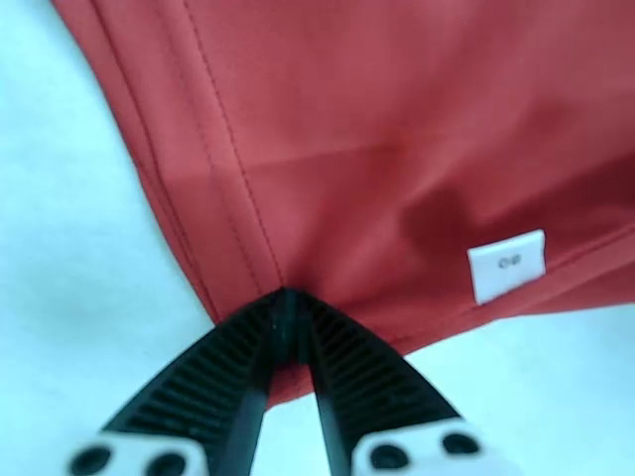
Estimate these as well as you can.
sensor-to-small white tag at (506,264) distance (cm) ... 12
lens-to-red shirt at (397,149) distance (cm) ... 11
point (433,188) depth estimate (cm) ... 11
